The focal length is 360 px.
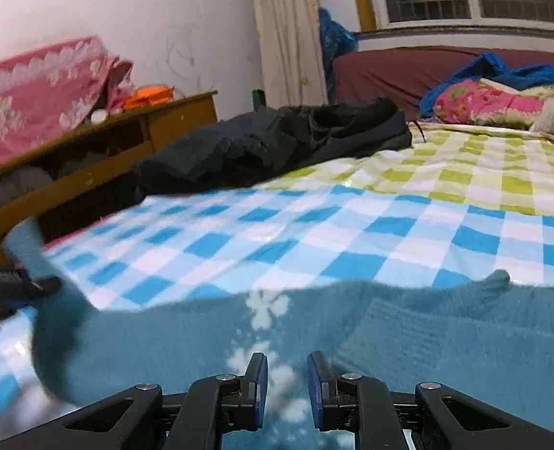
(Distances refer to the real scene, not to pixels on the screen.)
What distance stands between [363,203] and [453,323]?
0.974 ft

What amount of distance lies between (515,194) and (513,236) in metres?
0.146

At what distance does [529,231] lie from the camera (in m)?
0.369

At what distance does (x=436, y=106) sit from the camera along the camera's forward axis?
161.5 centimetres

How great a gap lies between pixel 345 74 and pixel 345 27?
35.3cm

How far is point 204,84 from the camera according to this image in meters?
2.024

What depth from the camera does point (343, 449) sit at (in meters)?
0.160

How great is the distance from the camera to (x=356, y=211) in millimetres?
488

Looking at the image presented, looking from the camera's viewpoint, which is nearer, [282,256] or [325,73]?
[282,256]

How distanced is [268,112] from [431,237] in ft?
1.624

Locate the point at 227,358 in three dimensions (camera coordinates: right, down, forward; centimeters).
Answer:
(-3.6, 9.5, 24.5)

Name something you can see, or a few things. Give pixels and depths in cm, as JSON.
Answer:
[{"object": "teal sweater", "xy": [454, 351], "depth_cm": 21.1}]

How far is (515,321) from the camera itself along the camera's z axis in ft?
0.744

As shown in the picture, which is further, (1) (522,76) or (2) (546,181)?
(1) (522,76)

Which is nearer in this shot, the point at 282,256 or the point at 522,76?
the point at 282,256

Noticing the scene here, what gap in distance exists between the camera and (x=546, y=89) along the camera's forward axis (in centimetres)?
122.3

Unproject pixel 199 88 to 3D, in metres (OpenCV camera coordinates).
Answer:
(-0.453, -0.813, 2.006)

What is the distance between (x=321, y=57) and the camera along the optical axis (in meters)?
2.065
